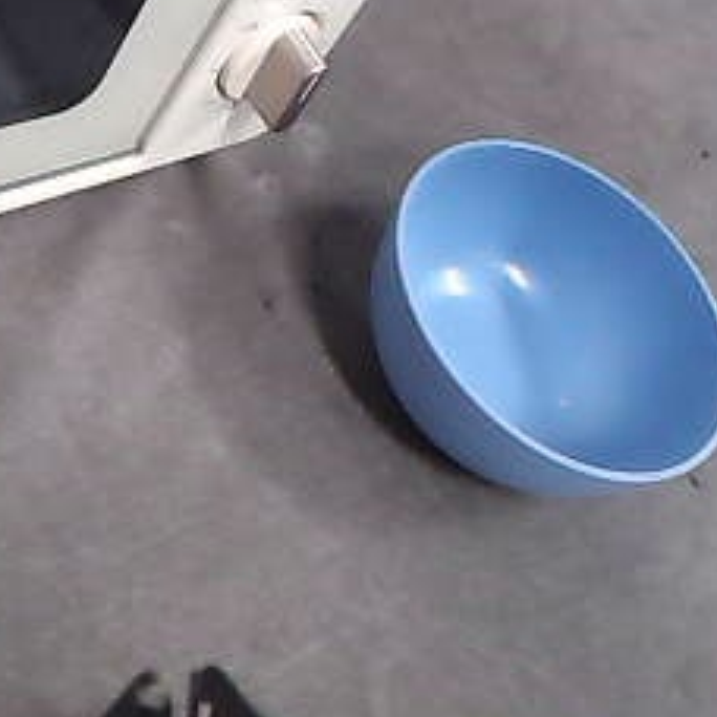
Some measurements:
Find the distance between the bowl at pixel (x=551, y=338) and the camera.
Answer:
0.538 meters
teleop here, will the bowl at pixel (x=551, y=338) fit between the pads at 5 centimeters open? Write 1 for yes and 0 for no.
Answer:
0
